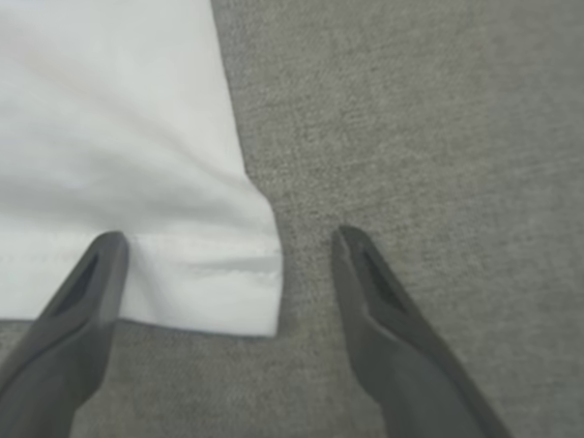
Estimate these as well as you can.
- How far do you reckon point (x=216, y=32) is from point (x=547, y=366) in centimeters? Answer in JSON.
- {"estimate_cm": 8.9}
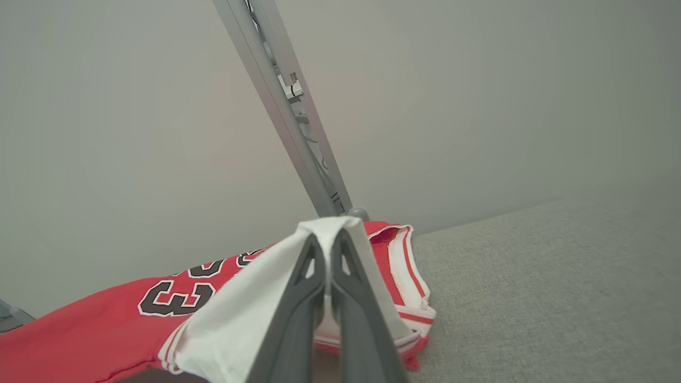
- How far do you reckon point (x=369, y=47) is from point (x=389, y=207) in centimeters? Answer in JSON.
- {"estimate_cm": 27.4}
